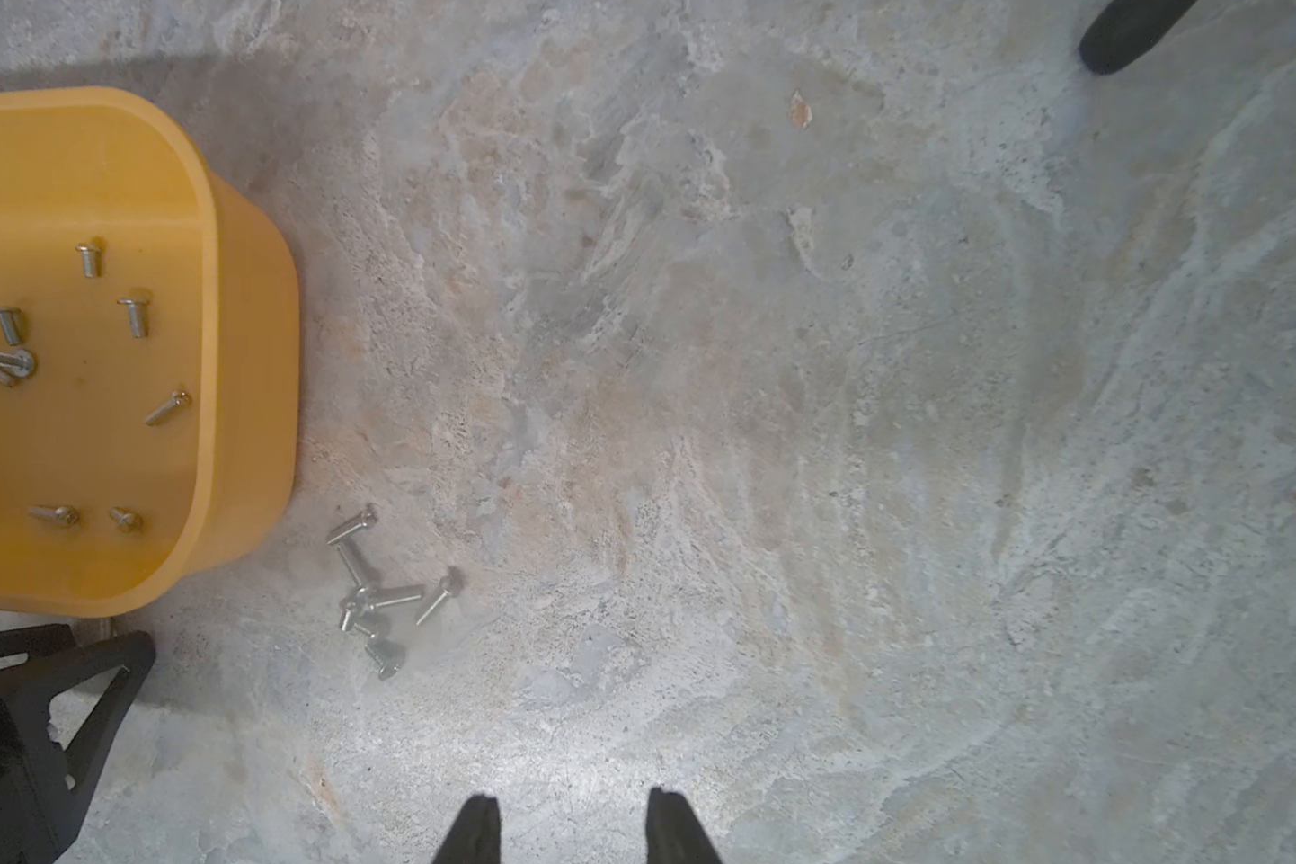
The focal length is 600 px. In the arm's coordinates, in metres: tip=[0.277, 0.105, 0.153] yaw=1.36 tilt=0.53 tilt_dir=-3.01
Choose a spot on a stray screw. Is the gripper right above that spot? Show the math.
Stray screw: pixel (361, 520)
Where the gripper would land: (646, 624)
Gap right in the picture ≈ -0.119 m
Gap up in the picture ≈ 0.037 m
Picture right, in the arm's axes = (cos(yaw), sin(yaw)) = (cos(1.36), sin(1.36)) = (0.209, 0.978)
Picture up, in the arm's axes = (-sin(yaw), cos(yaw)) = (-0.978, 0.209)
Move = gap right * picture right + gap up * picture up = -0.119 * (0.209, 0.978) + 0.037 * (-0.978, 0.209) = (-0.061, -0.109) m
Goal = tip + move = (0.277, 0.105) + (-0.061, -0.109) = (0.216, -0.004) m
Distance to move = sqrt((-0.061)^2 + (-0.109)^2) = 0.125 m
Lined up (within 0.02 m)? 0.125 >= 0.02, so no
